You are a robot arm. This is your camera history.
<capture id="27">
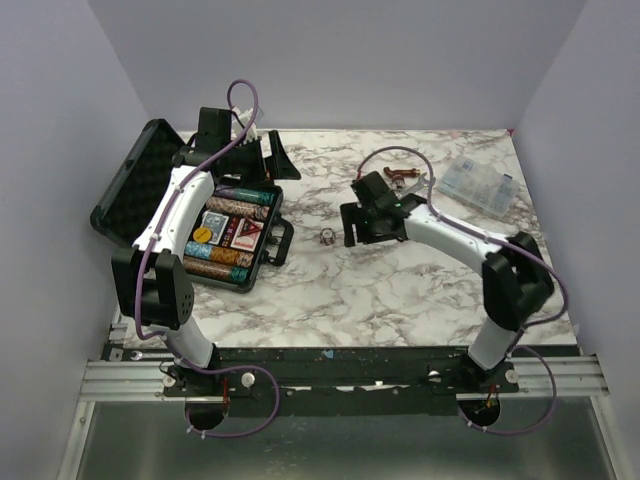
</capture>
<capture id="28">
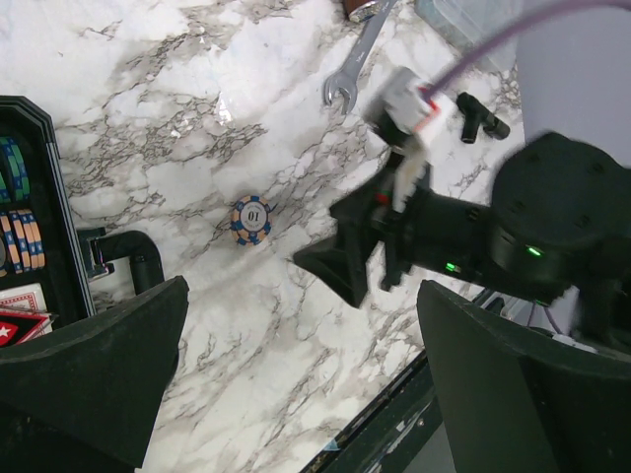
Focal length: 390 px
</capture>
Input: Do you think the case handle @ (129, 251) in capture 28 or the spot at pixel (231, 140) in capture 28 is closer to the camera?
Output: The case handle @ (129, 251) in capture 28
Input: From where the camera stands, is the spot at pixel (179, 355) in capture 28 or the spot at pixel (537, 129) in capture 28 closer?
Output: The spot at pixel (179, 355) in capture 28
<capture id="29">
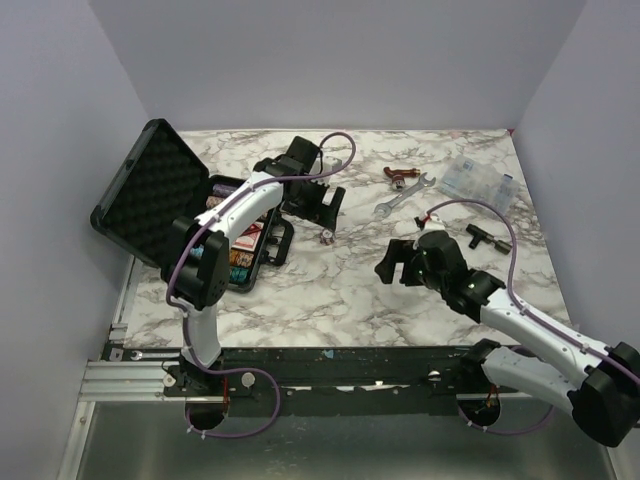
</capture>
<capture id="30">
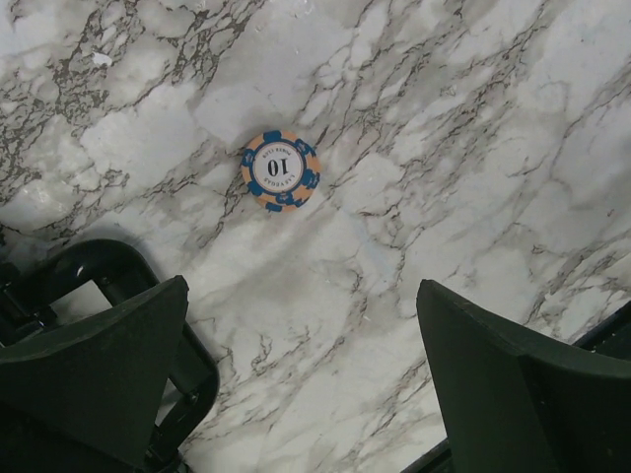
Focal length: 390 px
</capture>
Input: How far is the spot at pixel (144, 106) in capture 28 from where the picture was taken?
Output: Approximately 12.3 inches
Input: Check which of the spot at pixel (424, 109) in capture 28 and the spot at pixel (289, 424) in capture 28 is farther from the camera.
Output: The spot at pixel (289, 424) in capture 28
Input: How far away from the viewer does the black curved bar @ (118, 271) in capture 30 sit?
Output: Approximately 8.1 inches
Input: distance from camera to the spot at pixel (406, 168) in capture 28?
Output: Approximately 9.7 inches
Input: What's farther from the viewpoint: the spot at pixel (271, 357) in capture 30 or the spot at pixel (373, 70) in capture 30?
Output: The spot at pixel (271, 357) in capture 30
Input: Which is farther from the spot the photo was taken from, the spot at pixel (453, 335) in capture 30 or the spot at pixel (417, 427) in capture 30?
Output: The spot at pixel (417, 427) in capture 30
